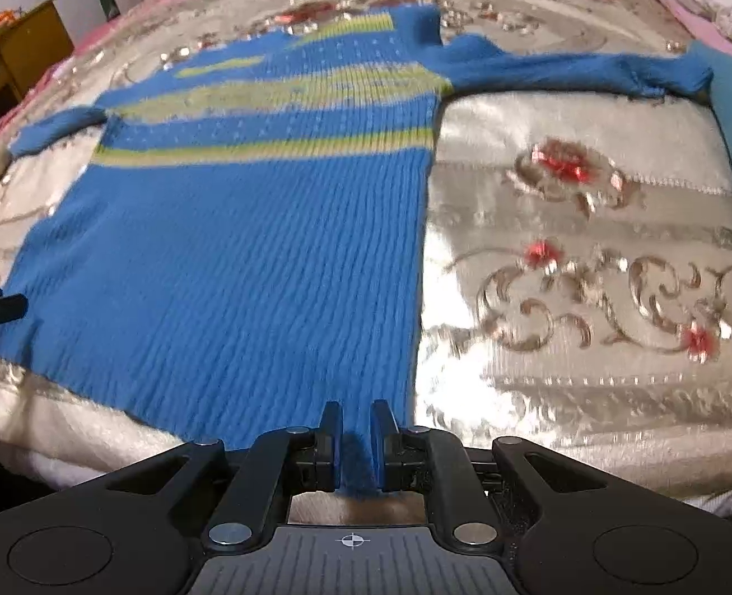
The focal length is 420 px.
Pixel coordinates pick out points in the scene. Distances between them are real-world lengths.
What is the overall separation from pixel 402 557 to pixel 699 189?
335 millimetres

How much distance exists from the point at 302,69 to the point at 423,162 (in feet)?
0.603

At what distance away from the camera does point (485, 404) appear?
17.5cm

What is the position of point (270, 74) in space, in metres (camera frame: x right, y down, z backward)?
(-0.091, -0.217, -0.358)

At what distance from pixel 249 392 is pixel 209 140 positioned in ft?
0.759

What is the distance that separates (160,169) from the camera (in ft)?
1.022

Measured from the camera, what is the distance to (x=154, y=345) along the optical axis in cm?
21.1

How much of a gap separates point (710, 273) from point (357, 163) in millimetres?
245

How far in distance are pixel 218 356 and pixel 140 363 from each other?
0.050 m

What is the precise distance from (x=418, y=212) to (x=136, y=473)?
0.672ft

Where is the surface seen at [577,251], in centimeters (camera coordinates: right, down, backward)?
(12.0, -2.7, -21.6)

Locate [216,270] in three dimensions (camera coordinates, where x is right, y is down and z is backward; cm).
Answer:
(-8.8, -1.6, -23.6)

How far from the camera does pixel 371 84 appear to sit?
1.049 feet

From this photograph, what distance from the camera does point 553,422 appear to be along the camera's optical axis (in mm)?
165

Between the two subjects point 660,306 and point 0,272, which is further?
point 0,272

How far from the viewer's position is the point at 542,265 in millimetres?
213

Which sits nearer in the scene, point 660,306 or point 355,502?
point 355,502

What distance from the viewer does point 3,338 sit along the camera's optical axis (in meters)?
0.238

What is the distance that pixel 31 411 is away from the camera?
0.677 feet

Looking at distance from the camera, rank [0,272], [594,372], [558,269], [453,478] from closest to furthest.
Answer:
[453,478] < [594,372] < [558,269] < [0,272]

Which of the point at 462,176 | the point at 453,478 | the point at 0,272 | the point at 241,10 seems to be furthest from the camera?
the point at 241,10

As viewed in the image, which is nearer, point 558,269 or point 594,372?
point 594,372

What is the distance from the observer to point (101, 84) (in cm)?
49.4
